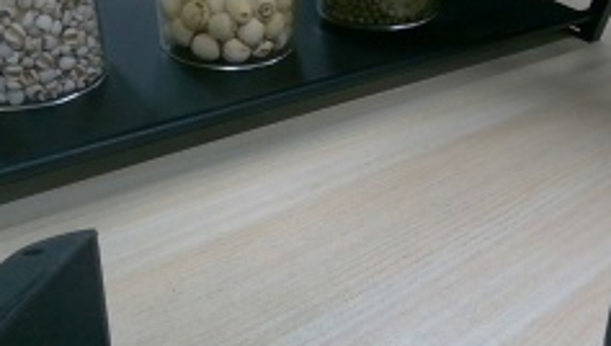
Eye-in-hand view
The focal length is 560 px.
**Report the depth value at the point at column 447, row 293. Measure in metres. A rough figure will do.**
About 0.16 metres.

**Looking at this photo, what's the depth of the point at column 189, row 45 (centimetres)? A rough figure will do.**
I'd estimate 24 centimetres.

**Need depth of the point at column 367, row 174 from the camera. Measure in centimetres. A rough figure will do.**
Close to 20 centimetres.

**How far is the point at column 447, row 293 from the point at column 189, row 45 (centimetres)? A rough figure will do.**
I get 15 centimetres.

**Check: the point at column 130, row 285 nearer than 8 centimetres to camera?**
nope

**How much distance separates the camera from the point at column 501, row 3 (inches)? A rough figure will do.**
Roughly 13 inches.

